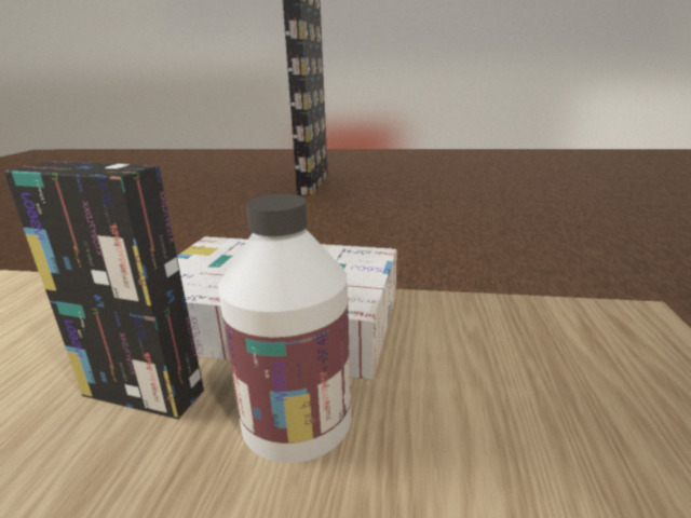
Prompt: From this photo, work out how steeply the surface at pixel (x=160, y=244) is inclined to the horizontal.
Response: About 90 degrees.

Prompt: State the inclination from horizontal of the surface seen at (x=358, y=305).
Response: About 0 degrees.

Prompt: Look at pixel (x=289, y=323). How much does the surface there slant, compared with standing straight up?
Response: About 0 degrees.

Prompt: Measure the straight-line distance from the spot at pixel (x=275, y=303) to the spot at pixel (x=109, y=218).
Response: About 10.2 cm.

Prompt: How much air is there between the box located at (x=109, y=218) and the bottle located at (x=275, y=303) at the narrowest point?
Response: About 3.7 cm.

